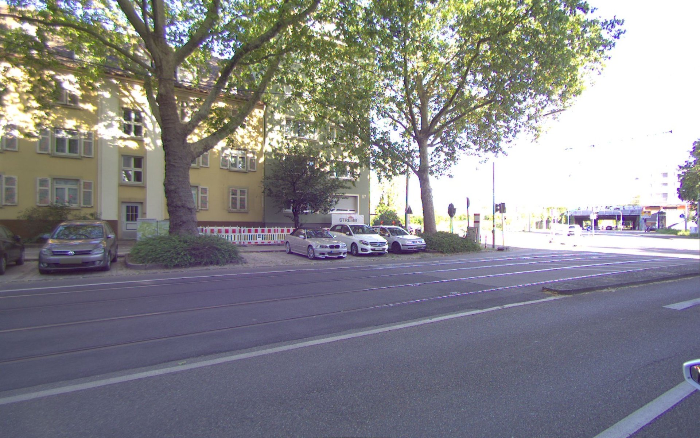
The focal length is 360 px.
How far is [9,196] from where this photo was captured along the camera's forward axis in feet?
65.9

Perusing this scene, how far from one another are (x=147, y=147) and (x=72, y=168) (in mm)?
4249

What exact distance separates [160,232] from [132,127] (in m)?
14.1

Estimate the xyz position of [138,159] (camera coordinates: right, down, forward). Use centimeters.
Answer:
(-1517, -420, 2540)

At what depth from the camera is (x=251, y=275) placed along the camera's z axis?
9.57m

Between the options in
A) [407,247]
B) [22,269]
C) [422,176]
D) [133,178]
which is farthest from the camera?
[133,178]

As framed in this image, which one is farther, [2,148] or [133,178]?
[133,178]

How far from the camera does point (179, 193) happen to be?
13984mm

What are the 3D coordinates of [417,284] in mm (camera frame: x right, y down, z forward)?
(1501, 1391, 8242)

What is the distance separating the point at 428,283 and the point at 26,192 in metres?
23.9

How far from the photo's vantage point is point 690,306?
650 cm

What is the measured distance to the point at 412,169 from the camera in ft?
75.6

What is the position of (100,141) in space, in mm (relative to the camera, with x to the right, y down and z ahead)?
(-15624, -4775, 22270)

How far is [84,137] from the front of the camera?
71.9 ft

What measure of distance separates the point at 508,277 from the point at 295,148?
1943 cm

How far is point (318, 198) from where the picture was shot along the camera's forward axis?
2625 cm

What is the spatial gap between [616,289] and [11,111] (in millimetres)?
28788

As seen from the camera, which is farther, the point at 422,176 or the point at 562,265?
the point at 422,176

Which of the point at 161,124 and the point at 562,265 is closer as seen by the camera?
the point at 562,265

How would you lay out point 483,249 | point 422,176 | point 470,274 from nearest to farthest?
1. point 470,274
2. point 483,249
3. point 422,176

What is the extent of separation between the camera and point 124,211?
75.9 feet

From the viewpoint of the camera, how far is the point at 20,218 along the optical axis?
20.3 meters

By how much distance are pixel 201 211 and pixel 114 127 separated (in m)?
7.20
